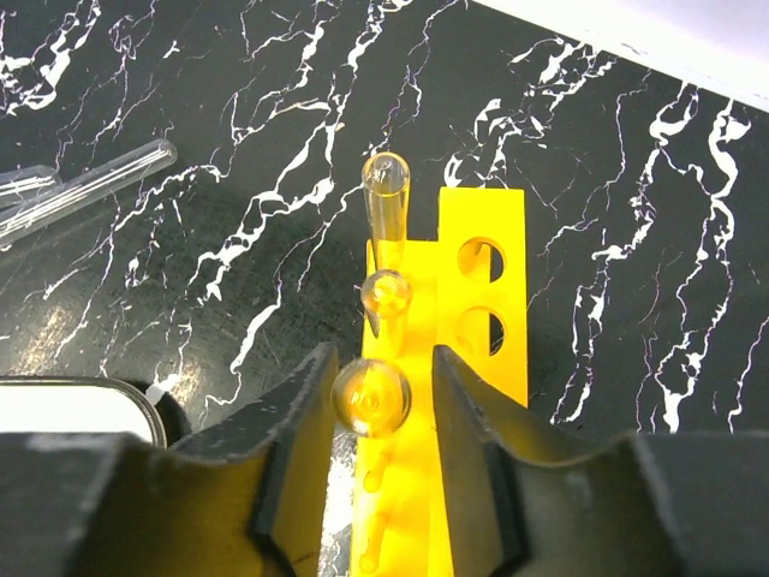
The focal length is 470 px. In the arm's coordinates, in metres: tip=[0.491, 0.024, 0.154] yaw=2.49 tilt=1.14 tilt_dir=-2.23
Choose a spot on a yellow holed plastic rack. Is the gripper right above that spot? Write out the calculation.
Yellow holed plastic rack: pixel (399, 517)
Spot straight below the gripper: (385, 387)
Error right in the picture ≈ 0.008 m
Error up in the picture ≈ -0.071 m
Picture right, in the arm's axes = (cos(yaw), sin(yaw)) = (cos(2.49), sin(2.49)) = (-0.795, 0.606)
Picture up, in the arm's axes = (-sin(yaw), cos(yaw)) = (-0.606, -0.795)
Move = error right × picture right + error up × picture up = 0.008 × (-0.795, 0.606) + (-0.071) × (-0.606, -0.795) = (0.037, 0.061) m
Target = tip + move = (0.491, 0.024) + (0.037, 0.061) = (0.528, 0.085) m
Distance to move = √(0.037² + 0.061²) = 0.071 m
Lined up (within 0.02 m)? 0.071 ≥ 0.02, so no
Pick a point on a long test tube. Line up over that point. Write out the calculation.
Long test tube: pixel (22, 185)
Spot straight below the gripper: (385, 387)
Error right in the picture ≈ -0.235 m
Error up in the picture ≈ 0.129 m
Picture right, in the arm's axes = (cos(yaw), sin(yaw)) = (cos(2.49), sin(2.49)) = (-0.795, 0.606)
Picture up, in the arm's axes = (-sin(yaw), cos(yaw)) = (-0.606, -0.795)
Move = error right × picture right + error up × picture up = -0.235 × (-0.795, 0.606) + 0.129 × (-0.606, -0.795) = (0.109, -0.245) m
Target = tip + move = (0.491, 0.024) + (0.109, -0.245) = (0.600, -0.221) m
Distance to move = √(0.109² + (-0.245)²) = 0.268 m
Already lined up (within 0.02 m)? 0.268 ≥ 0.02, so no
